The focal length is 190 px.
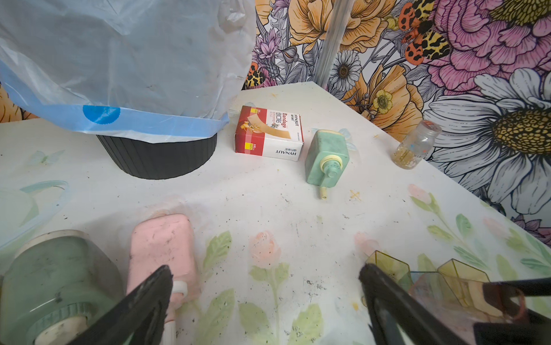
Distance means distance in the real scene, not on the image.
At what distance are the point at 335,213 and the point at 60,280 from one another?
0.327 metres

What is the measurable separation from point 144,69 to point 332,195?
0.320 m

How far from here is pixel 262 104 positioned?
1.757 ft

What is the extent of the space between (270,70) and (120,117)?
0.489 meters

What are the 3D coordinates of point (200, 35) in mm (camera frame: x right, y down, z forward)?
(-78, -134, 197)

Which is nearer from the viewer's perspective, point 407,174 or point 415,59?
point 407,174

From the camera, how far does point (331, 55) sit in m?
0.665

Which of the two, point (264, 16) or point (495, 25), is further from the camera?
point (264, 16)

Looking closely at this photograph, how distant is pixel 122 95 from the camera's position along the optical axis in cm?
19.7

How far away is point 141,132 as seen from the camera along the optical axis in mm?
228

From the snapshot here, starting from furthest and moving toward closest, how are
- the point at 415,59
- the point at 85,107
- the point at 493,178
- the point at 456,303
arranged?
1. the point at 415,59
2. the point at 493,178
3. the point at 456,303
4. the point at 85,107

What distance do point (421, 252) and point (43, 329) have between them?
429mm

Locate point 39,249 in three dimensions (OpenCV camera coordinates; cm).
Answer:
(-19.2, 5.9, 15.4)

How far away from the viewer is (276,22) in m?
0.518

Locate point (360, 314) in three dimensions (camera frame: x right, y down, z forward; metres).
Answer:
(0.102, 0.159, 0.242)

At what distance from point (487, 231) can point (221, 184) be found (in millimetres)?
481

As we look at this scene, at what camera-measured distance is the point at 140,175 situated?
309 millimetres

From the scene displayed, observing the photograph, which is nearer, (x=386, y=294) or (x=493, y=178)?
(x=386, y=294)

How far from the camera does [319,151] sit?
319mm

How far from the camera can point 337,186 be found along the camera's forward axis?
37.7cm

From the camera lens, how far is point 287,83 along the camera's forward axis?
65.5 centimetres

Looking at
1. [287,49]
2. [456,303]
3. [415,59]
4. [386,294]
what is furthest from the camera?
[287,49]

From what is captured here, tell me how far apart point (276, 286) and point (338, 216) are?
0.149 metres
